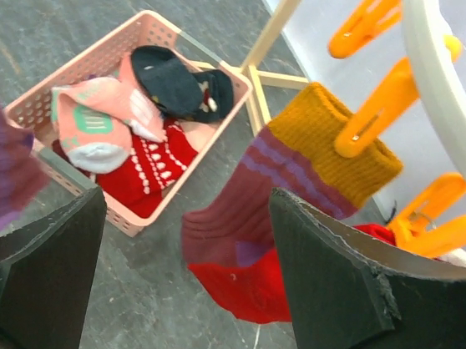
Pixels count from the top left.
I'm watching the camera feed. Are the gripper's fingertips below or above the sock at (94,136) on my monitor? In the image, the gripper's fingertips are below the sock at (94,136).
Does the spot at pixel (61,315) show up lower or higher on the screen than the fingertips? In the photo, the spot at pixel (61,315) appears lower than the fingertips.
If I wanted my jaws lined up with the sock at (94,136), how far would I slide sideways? 10.9 centimeters to the left, approximately.
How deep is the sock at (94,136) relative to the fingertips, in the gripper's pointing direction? The sock at (94,136): 19.8 centimeters.
